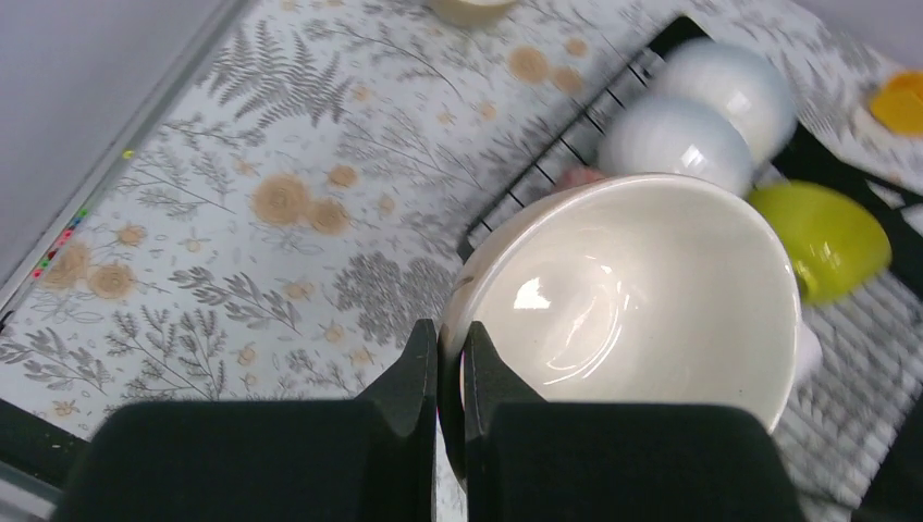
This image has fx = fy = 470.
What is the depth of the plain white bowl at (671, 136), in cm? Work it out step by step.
Real span ≈ 9.8 cm
Edges: (609, 130), (749, 153)
Apparent span = sqrt((749 - 609)^2 + (153 - 130)^2) = 142 px
Depth = focal length * real span / apparent span = 470 * 9.8 / 142 = 32.4 cm
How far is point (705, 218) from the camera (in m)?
0.14
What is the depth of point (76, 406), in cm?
34.3
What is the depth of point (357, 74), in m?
0.43
